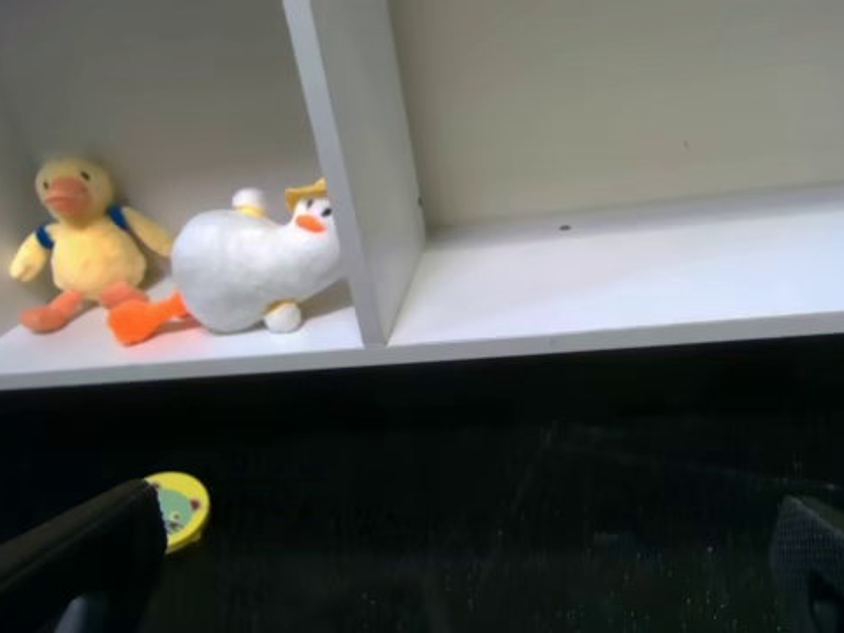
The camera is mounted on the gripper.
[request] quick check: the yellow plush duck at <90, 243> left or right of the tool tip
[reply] left
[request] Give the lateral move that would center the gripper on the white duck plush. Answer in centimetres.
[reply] left: 11.3
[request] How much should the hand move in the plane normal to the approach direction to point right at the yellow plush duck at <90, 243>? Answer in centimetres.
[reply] left: 26.4 / down: 7.7
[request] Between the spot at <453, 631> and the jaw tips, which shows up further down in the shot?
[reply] The spot at <453, 631>
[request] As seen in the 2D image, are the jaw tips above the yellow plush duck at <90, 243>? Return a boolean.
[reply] False
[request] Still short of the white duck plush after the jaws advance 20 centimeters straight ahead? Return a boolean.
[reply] True
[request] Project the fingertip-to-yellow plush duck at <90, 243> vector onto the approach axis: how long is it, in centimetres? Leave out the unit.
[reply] 32.4
